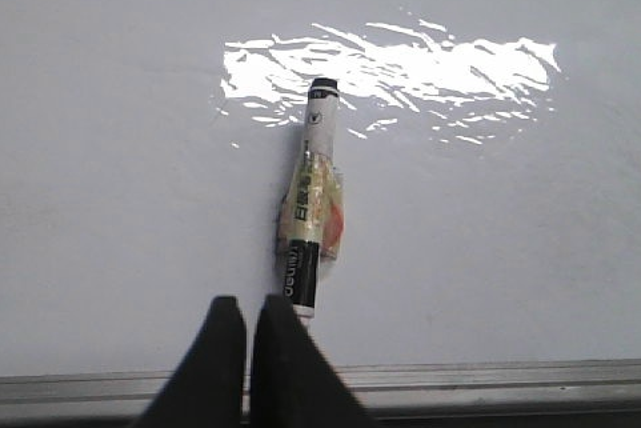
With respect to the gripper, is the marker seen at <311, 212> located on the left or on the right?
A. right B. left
A.
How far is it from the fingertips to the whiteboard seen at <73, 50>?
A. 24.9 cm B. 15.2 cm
A.
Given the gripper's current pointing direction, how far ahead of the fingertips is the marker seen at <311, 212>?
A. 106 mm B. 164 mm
B.
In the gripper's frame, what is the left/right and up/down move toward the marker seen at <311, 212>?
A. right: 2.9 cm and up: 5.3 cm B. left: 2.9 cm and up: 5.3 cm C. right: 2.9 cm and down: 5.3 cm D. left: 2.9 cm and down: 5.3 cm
C.
